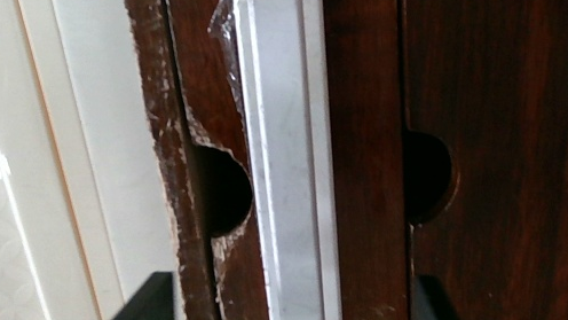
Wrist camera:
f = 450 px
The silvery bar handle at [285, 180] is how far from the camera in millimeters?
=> 148 millimetres
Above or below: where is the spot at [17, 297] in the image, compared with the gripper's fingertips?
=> below
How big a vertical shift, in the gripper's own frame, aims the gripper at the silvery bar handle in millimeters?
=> up 33 millimetres
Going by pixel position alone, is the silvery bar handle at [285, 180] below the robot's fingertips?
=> no
